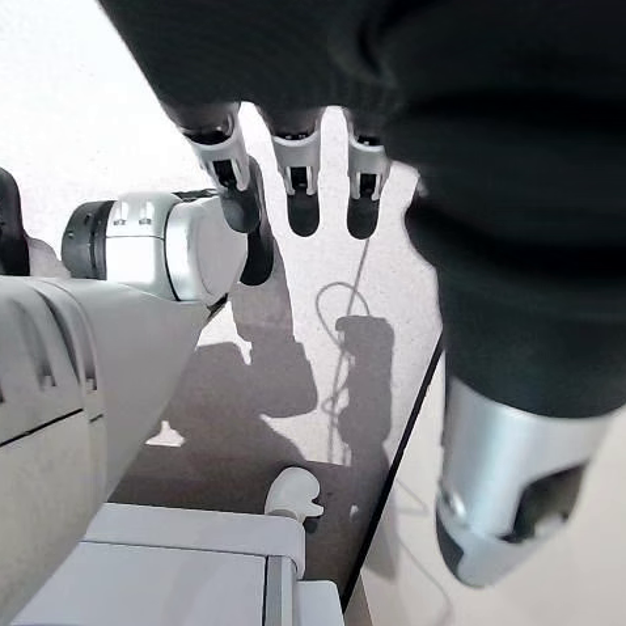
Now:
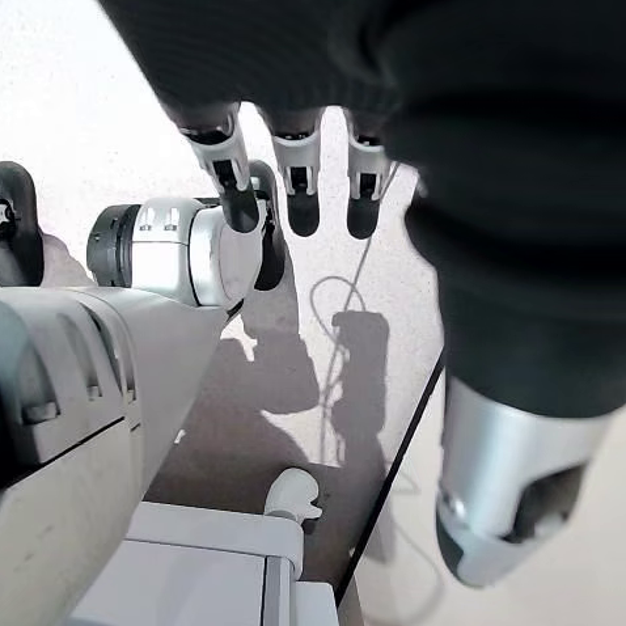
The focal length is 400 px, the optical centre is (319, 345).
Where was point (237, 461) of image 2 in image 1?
[235, 462]
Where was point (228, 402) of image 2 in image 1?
[224, 402]
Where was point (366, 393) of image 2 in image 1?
[363, 388]
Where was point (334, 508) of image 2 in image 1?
[336, 507]
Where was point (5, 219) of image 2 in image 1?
out of view
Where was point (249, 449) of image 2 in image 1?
[247, 450]
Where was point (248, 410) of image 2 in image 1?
[245, 411]
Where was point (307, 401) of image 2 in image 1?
[303, 398]
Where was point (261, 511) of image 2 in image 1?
[261, 511]
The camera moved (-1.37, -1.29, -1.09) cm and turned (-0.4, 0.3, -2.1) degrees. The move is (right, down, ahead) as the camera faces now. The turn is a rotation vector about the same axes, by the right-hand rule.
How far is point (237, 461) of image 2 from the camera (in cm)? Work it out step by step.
Same point in image 1: (235, 462)
Lens distortion: small
Corrected for the turn = (235, 462) rotated by (0.4, -0.3, 2.1) degrees = (229, 456)
Shift in x = 229 - 237 = -8 px, too small to triangulate
Depth ≈ 79.0 cm
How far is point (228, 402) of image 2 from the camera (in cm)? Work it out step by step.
Same point in image 1: (224, 402)
Lens distortion: small
Corrected for the turn = (224, 402) rotated by (0.4, -0.3, 2.1) degrees = (220, 396)
Shift in x = 220 - 228 = -8 px, too small to triangulate
Depth ≈ 75.6 cm
